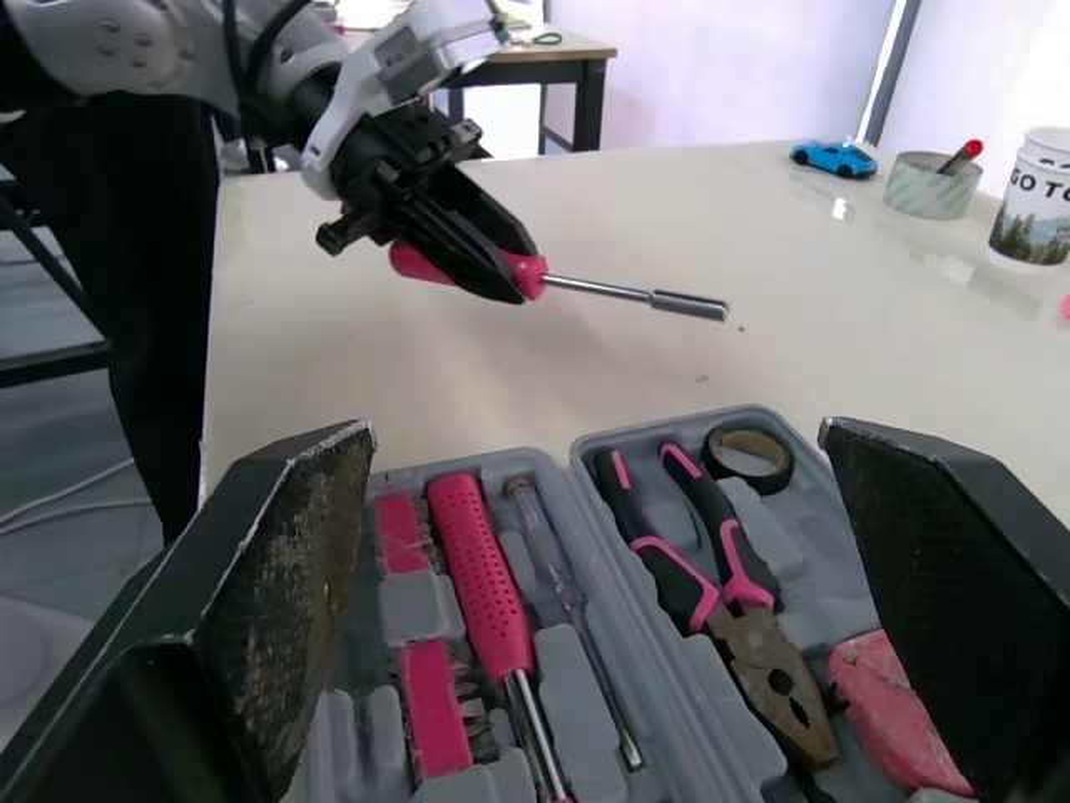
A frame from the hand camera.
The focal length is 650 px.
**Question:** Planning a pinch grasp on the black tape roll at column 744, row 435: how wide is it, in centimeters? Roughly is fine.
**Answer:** 4cm.

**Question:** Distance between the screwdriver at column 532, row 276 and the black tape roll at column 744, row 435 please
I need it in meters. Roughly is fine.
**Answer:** 0.14m.

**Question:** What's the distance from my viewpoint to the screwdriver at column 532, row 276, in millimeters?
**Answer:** 316mm.

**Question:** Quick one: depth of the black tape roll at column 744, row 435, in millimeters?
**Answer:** 334mm.

